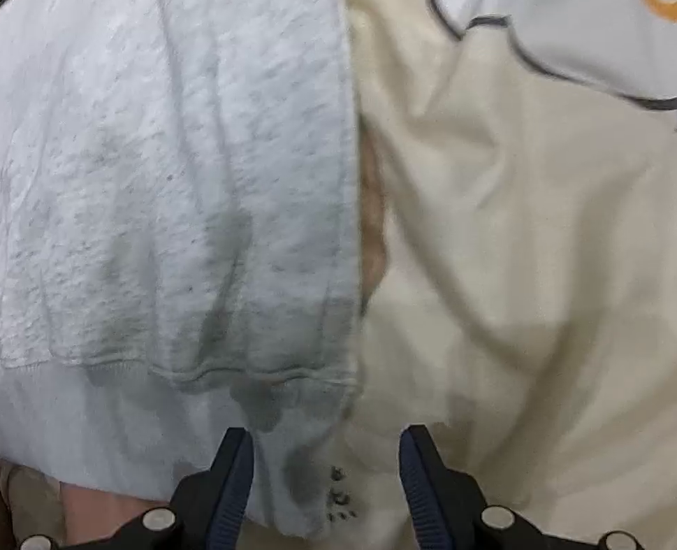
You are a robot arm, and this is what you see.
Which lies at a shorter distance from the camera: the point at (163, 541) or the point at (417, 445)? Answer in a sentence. Of the point at (163, 541) and the point at (417, 445), the one in front from the camera's view is the point at (163, 541).
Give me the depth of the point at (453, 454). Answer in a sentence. The range from the camera to the point at (453, 454) is 12.5 cm.
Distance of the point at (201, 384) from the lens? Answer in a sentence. From the viewpoint of this photo, the point at (201, 384) is 13.1 cm away.
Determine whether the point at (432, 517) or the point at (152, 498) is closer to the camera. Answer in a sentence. Comparing how far the point at (432, 517) and the point at (152, 498) are from the camera, the nearer is the point at (432, 517).
